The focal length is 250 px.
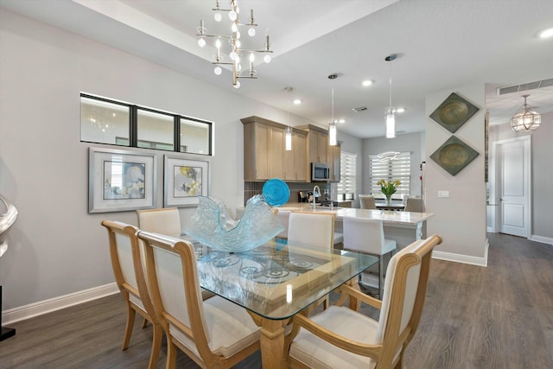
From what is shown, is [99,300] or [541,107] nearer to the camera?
[99,300]

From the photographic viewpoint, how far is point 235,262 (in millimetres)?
1801

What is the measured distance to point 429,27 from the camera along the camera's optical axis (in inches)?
95.1

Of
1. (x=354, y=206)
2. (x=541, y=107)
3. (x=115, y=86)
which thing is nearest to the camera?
(x=115, y=86)

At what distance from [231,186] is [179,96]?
1.55m

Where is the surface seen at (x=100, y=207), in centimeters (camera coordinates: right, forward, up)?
(-194, 276, -26)

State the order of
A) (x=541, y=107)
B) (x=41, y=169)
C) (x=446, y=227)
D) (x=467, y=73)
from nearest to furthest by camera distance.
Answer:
(x=41, y=169) < (x=467, y=73) < (x=446, y=227) < (x=541, y=107)

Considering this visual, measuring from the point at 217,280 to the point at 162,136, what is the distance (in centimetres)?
255

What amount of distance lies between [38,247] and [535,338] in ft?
14.5

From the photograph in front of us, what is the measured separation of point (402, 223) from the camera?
8.29 ft

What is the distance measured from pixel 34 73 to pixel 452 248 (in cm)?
580

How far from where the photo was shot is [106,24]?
244 centimetres

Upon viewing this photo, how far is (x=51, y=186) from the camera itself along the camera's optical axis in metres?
2.46

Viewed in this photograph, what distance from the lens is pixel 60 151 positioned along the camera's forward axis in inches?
99.0

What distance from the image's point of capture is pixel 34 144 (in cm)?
238

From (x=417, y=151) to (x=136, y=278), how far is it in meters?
7.66

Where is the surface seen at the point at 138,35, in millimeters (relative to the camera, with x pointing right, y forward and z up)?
(-1439, 2617, 1551)

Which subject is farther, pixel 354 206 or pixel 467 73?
pixel 354 206

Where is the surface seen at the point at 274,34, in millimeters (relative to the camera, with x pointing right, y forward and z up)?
(-25, 2895, 1736)

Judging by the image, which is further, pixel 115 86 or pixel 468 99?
pixel 468 99

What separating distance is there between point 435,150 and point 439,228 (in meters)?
1.31

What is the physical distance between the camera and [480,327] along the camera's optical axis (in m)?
2.15

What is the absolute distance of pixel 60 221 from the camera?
2518 millimetres
